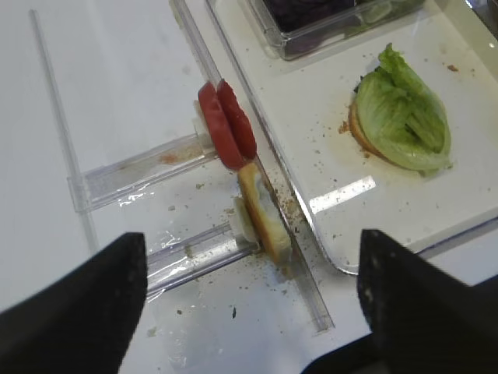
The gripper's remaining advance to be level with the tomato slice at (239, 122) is 0.22 m.
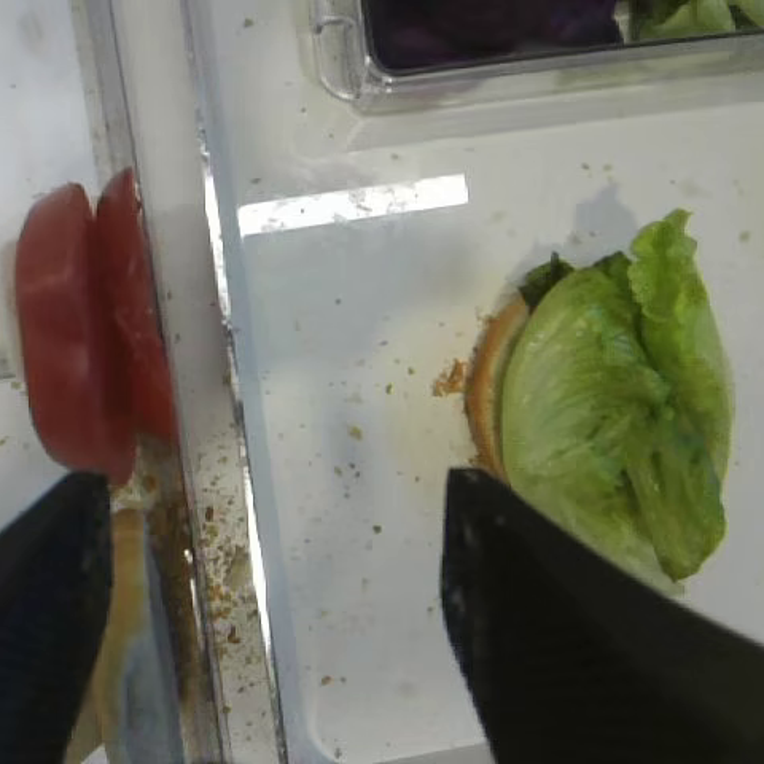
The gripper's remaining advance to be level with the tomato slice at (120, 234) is 0.10 m.
